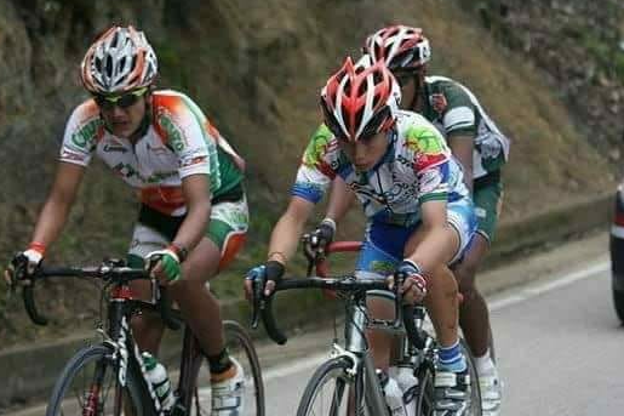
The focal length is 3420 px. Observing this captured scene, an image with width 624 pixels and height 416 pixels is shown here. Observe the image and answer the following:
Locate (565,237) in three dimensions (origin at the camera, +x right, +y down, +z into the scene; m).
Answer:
(2.29, 0.26, 30.92)

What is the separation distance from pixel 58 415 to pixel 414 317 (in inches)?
58.6

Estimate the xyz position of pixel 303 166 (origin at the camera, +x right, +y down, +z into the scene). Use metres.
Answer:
(-0.03, -0.15, 12.71)

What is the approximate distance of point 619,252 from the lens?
71.8 ft

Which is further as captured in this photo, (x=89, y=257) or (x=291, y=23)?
(x=291, y=23)

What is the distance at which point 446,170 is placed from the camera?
41.5ft

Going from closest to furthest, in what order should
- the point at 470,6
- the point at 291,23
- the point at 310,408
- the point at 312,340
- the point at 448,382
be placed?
the point at 310,408 < the point at 448,382 < the point at 312,340 < the point at 291,23 < the point at 470,6

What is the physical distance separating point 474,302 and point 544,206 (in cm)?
1618

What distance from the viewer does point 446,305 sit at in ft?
43.3

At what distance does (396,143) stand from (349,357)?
3.47ft

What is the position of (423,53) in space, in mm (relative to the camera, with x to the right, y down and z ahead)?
(477, -659, 14648)

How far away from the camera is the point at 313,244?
43.3ft

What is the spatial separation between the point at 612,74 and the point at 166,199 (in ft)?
86.6

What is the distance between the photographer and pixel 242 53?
29.0m

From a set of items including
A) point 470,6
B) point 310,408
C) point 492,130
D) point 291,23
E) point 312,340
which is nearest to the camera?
point 310,408

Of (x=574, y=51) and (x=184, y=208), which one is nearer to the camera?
(x=184, y=208)

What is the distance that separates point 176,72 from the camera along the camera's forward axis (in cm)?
2711

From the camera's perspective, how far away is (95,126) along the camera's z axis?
13204mm

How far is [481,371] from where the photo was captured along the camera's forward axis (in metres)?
15.0

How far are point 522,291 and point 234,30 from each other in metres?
4.82

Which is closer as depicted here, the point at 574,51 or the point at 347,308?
the point at 347,308

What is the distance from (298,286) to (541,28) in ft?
92.9

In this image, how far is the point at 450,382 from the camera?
44.1ft
